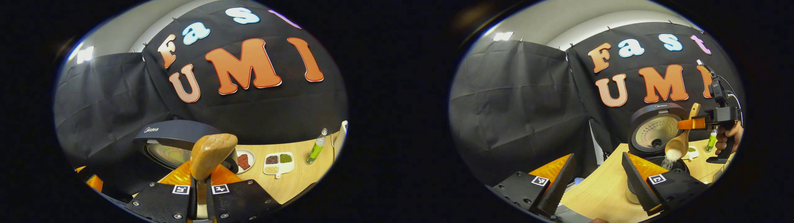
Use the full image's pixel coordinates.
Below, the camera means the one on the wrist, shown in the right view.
[request] Which one is deeper in the image, the surface at (659, 117) or the surface at (602, 184)?
[reply] surface at (602, 184)
[request] Roughly how much farther back than the rice cooker seen at (645, 155) is the surface at (575, 59), in metres? Roughly is fine.
[reply] 0.70
[request] How far away from the viewer does the surface at (594, 169) sit, in metres? Roughly is fine.
[reply] 1.17
[request] How far from the camera would you say the surface at (548, 119) is, in metres? Roughly is fine.
[reply] 0.71
[request] What is the distance between the camera and the surface at (622, 57), in metres? Roughly is fine.
[reply] 0.72
[request] Give me the depth of the surface at (577, 176). Give it in metres. Roughly is fine.
[reply] 0.91
